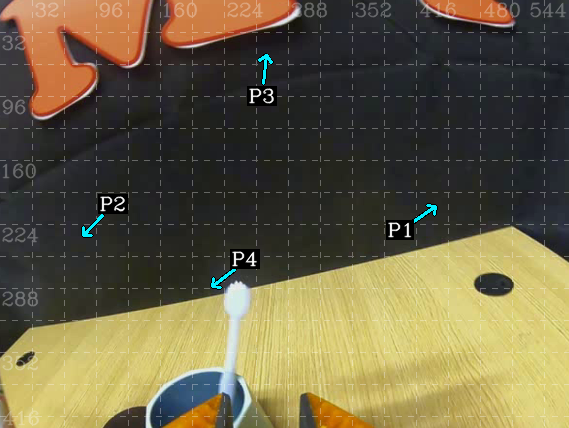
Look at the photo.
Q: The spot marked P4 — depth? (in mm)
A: 469 millimetres or so.
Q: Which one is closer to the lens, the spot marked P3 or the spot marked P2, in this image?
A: The spot marked P3, it seems.
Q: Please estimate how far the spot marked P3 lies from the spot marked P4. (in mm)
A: Around 383 millimetres, point to point.
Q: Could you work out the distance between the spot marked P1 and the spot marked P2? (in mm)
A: Best guess: 530 millimetres.
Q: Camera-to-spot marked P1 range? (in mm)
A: That's 412 millimetres.
